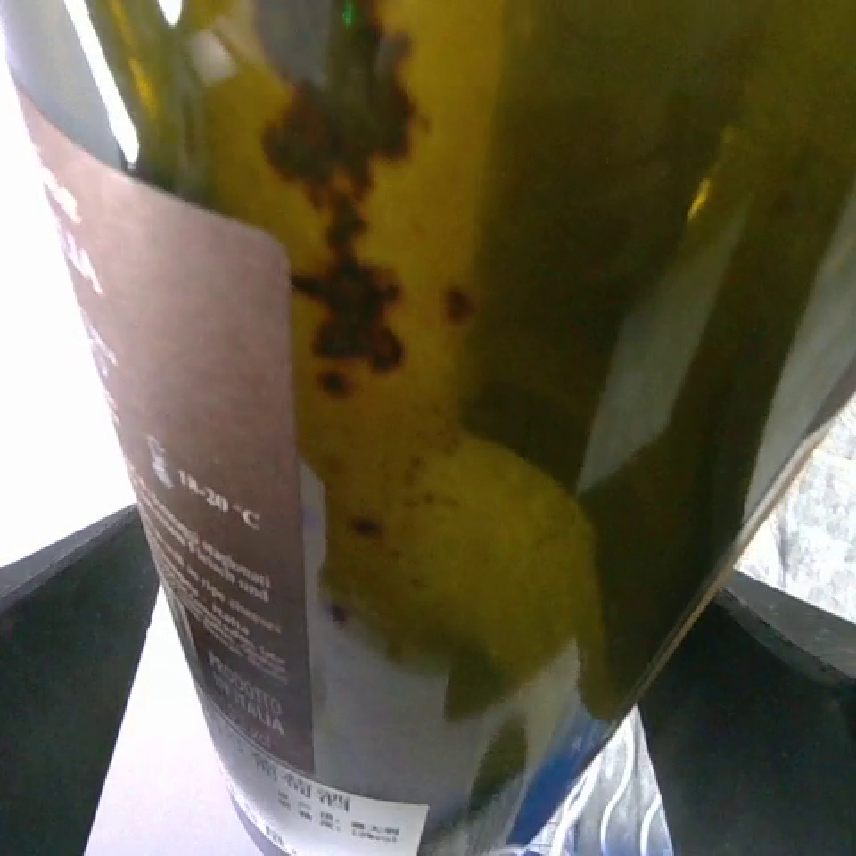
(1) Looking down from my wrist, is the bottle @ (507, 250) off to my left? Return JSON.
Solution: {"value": false}
